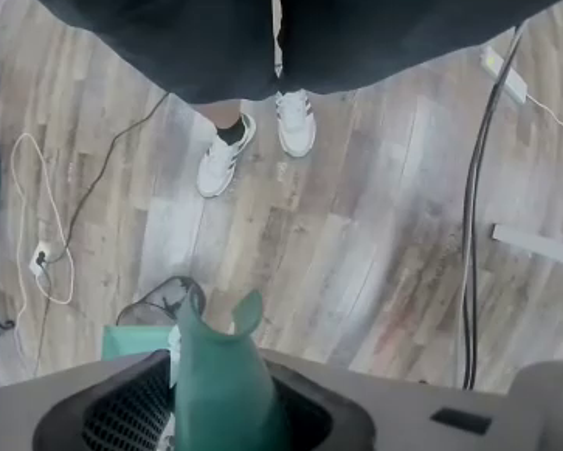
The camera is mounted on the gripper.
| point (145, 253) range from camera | 29.7 in |
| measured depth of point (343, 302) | 32.7 in |
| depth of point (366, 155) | 29.8 in |
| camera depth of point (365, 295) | 32.8 in |
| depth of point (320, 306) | 32.6 in |
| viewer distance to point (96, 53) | 24.2 in |
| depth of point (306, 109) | 26.0 in |
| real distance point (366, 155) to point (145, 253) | 32.8 in |
